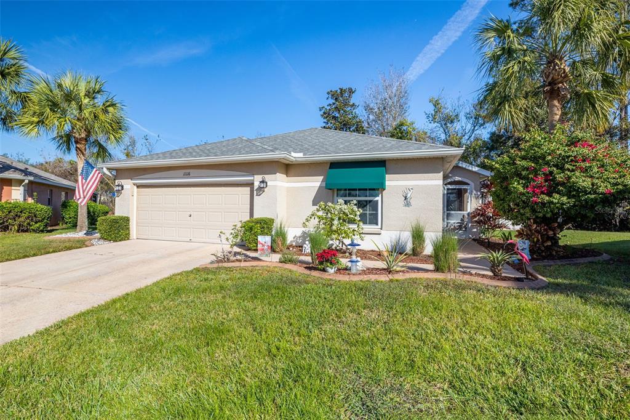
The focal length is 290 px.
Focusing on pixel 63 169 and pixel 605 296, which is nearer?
pixel 605 296

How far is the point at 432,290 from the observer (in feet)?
18.4

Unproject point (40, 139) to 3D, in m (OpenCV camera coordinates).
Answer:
(-13.94, -3.58, 14.99)

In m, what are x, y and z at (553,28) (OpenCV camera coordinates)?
(8.22, -6.27, 10.16)

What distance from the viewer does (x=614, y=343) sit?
357 cm

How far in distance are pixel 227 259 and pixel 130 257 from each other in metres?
3.51

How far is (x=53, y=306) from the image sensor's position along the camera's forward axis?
519 cm

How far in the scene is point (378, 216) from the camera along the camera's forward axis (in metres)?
11.1

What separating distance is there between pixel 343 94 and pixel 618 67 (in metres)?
23.7

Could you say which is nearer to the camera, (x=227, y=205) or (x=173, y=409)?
(x=173, y=409)

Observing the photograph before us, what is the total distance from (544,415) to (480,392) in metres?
0.48

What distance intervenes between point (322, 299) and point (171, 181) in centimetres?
1054

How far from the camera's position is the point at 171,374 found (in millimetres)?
3090

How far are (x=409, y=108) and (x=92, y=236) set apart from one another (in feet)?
87.1

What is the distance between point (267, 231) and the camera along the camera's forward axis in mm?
10711

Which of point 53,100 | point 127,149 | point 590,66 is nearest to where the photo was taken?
point 590,66

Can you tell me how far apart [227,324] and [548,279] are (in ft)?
23.0

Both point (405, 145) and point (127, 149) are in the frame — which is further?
point (127, 149)

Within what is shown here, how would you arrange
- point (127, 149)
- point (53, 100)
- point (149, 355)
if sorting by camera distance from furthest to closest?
point (127, 149) > point (53, 100) > point (149, 355)

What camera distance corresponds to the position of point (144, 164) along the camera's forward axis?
1295 cm

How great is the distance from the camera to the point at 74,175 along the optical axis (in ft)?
118

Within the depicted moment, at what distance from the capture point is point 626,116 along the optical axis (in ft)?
60.9

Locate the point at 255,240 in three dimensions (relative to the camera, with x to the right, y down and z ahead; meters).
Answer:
(-2.12, 1.09, 10.52)
